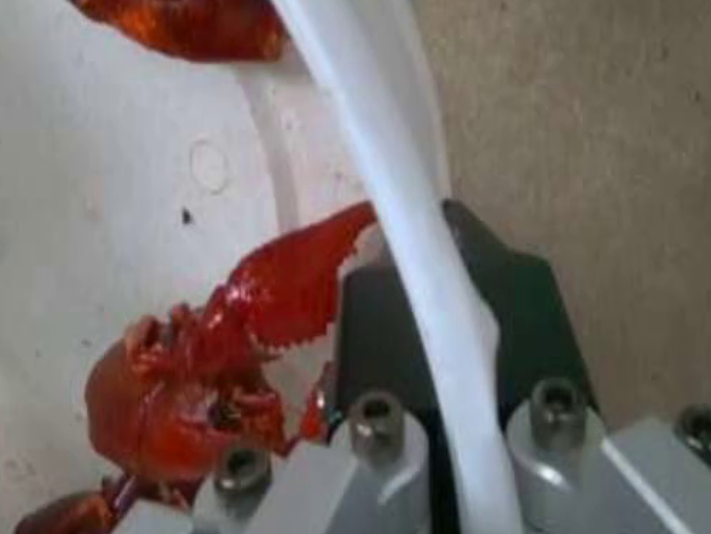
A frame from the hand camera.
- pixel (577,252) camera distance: 73 cm
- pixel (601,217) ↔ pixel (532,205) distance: 7 cm
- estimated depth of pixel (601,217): 71 cm
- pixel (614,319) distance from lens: 72 cm
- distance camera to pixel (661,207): 69 cm
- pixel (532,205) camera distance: 75 cm
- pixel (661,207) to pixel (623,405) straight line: 16 cm
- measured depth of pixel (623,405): 74 cm
